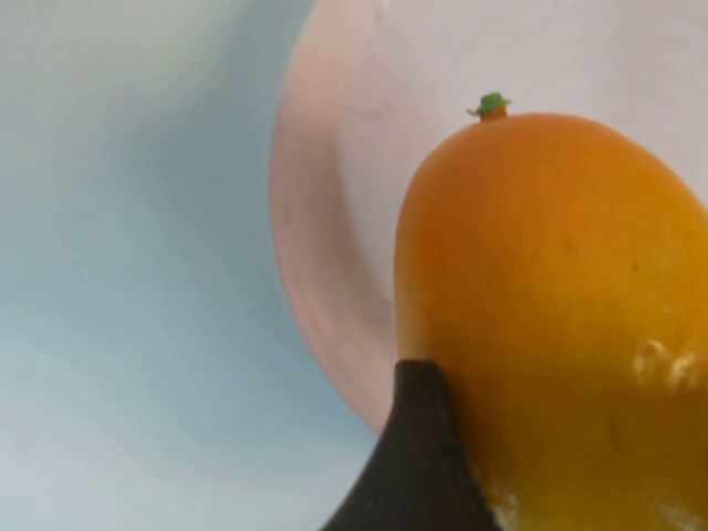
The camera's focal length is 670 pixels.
[request] Would you say the spot at (383, 385) is behind the spot at (628, 84), depth-wise, from the camera's view?
(A) No
(B) Yes
[reply] B
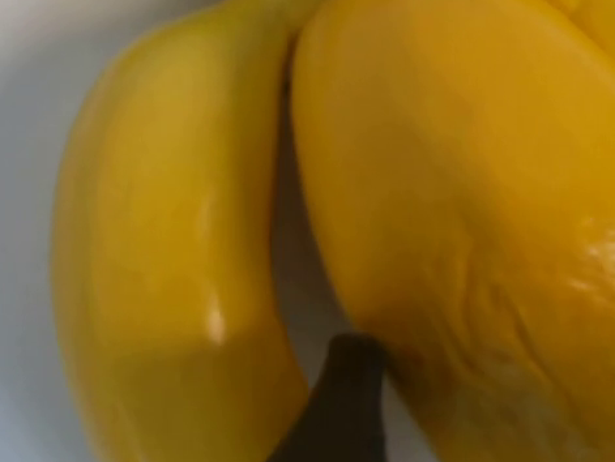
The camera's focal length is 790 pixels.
[request] Would you say the spot at (67, 326) is behind the spot at (545, 306), depth-wise, from the camera's view?
(A) No
(B) Yes
[reply] B
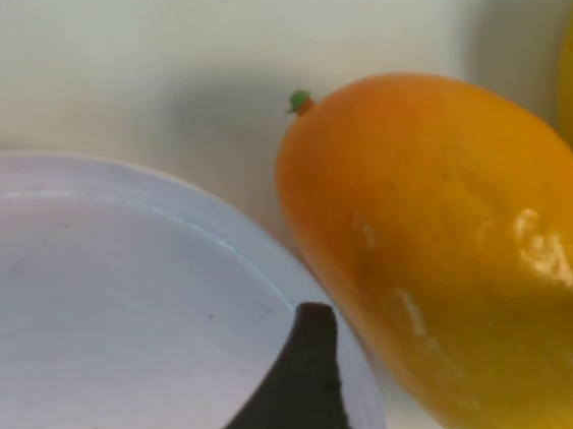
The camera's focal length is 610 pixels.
[request] Would you say the spot at (156, 87) is behind the spot at (500, 304), depth-wise, from the camera's view?
(A) Yes
(B) No
[reply] A
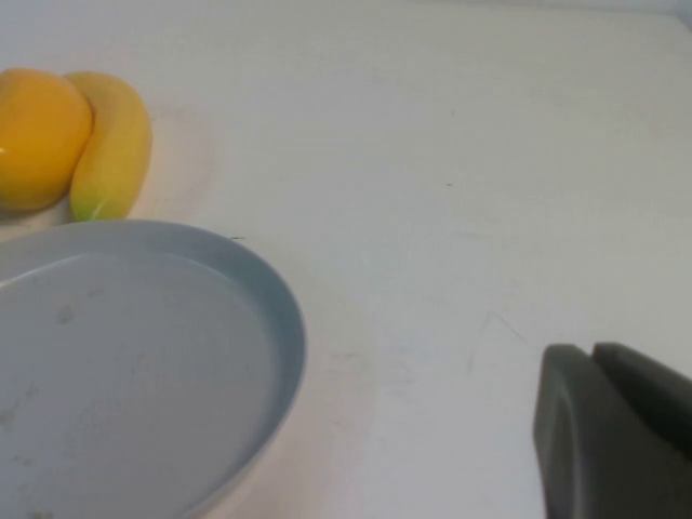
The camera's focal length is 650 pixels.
[request] Would you say the spot at (330, 174) is behind the spot at (509, 403), depth-wise, from the camera's view?
(A) No
(B) Yes
[reply] B
